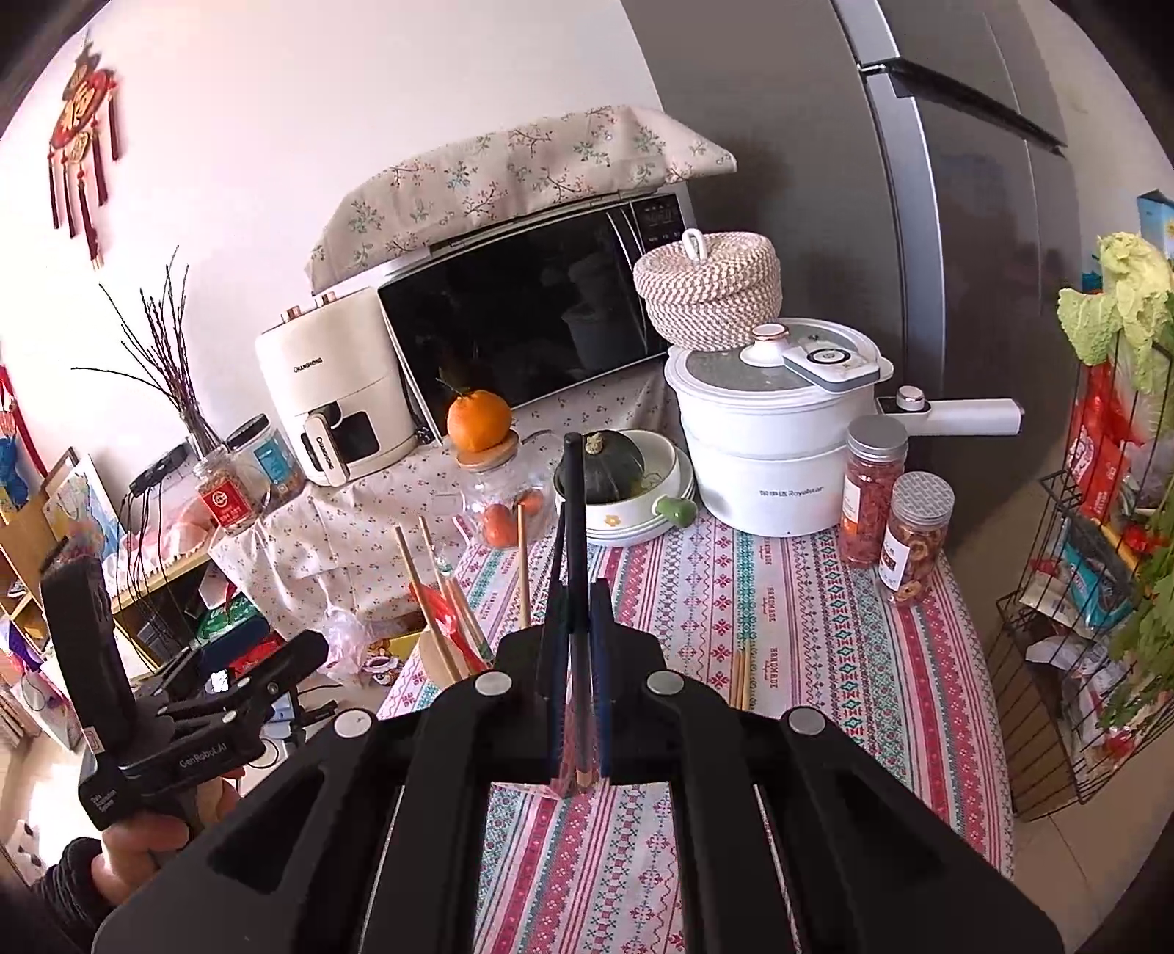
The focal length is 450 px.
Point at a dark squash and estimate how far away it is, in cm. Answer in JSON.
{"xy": [613, 461], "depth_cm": 50.4}
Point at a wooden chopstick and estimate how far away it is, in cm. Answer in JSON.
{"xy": [442, 643], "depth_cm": 29.2}
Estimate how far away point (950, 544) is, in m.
0.622
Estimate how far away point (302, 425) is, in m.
0.627
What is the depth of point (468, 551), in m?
0.601
